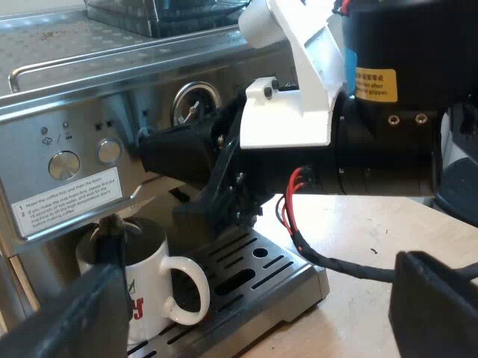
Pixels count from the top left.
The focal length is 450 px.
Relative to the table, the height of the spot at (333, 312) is 0.0 centimetres.
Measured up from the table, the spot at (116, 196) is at 23.7 centimetres.
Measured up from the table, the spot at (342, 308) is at 0.0 centimetres.
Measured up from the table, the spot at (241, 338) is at 3.7 centimetres.
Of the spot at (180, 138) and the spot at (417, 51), the spot at (180, 138) is lower.
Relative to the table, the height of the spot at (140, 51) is 32.6 centimetres.
